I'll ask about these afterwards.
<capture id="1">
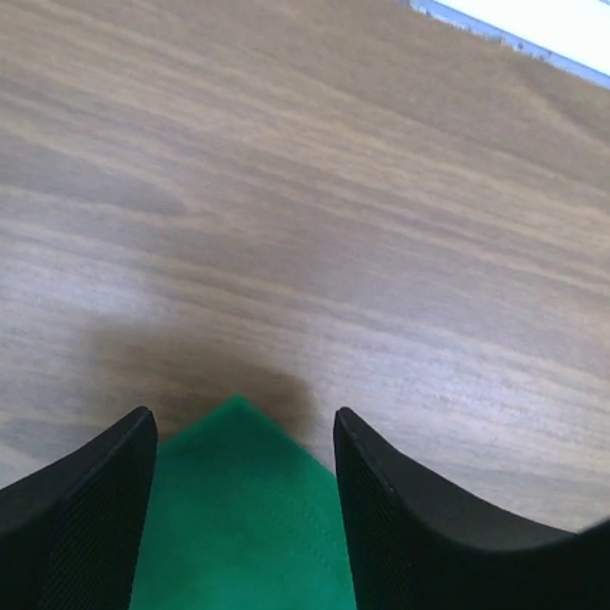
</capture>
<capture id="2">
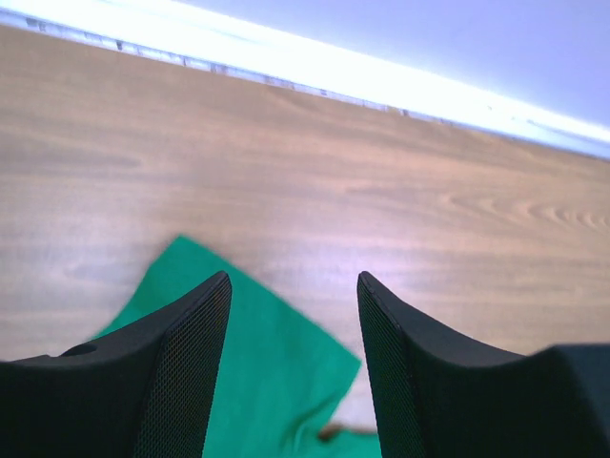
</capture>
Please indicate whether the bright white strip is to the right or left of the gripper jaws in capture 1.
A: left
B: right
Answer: B
